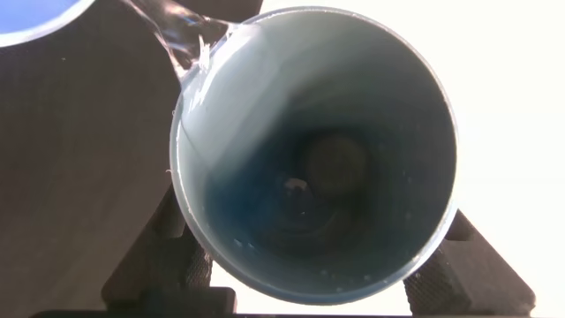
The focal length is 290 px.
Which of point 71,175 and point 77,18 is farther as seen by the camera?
point 71,175

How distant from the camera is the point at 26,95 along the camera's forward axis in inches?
6.71

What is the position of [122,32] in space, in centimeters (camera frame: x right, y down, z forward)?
(-11.3, -9.3, 20.3)

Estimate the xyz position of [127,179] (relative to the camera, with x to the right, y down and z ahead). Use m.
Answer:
(-0.146, 0.017, 0.272)

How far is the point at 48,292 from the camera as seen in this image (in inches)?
10.40

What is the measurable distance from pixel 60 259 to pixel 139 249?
255 millimetres

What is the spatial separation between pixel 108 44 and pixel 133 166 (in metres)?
0.12

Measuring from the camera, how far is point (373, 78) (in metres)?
0.09

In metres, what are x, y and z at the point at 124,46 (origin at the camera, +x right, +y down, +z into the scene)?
(-0.116, -0.086, 0.210)

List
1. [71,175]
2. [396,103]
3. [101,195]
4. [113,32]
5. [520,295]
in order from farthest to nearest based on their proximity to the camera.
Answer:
1. [101,195]
2. [71,175]
3. [113,32]
4. [396,103]
5. [520,295]

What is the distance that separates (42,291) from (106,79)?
0.21 metres

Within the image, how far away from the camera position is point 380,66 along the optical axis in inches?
3.37

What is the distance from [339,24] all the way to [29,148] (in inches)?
8.48

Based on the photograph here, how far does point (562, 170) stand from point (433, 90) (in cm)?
29.2

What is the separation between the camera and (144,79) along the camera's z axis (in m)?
0.24

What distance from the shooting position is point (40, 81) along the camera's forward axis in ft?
0.57

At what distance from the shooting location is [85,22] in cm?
17.8

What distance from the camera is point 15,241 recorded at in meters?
0.22

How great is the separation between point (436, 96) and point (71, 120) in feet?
0.76

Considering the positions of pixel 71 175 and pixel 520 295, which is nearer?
pixel 520 295

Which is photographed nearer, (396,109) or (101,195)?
(396,109)

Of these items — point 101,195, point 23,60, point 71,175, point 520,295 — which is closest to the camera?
point 520,295

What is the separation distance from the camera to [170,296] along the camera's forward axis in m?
0.07
